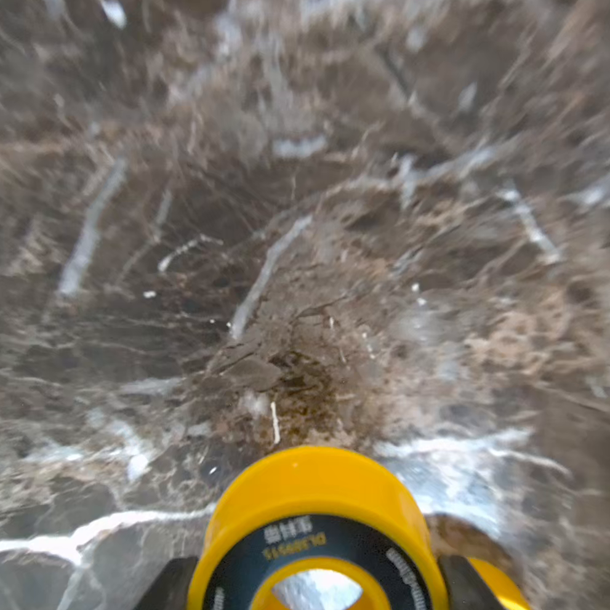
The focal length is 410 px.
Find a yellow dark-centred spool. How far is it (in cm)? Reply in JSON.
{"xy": [313, 509], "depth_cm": 7.8}
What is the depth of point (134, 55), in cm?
11.7
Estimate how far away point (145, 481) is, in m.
0.135
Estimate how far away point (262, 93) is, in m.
0.117
